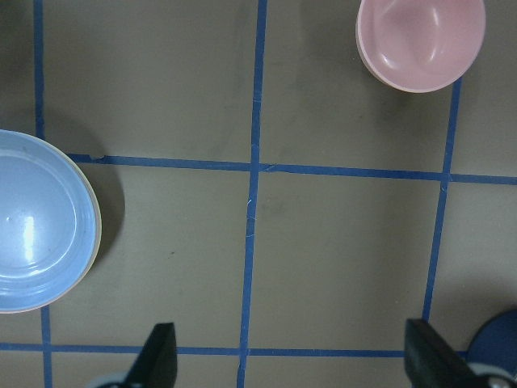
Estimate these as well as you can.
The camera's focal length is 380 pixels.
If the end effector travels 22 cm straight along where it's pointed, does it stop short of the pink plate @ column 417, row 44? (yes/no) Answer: Yes
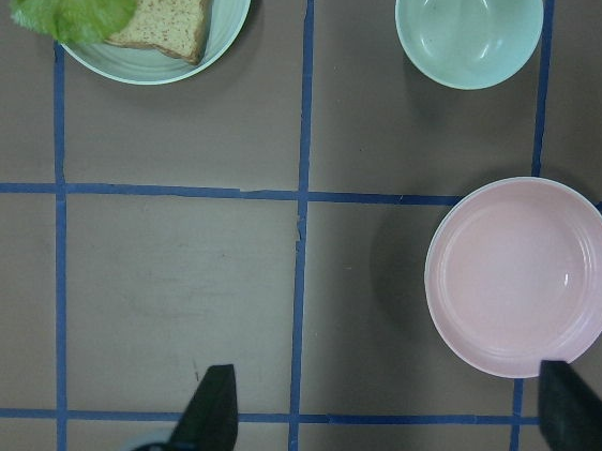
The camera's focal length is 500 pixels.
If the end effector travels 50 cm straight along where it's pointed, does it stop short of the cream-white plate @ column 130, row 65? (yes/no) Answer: No
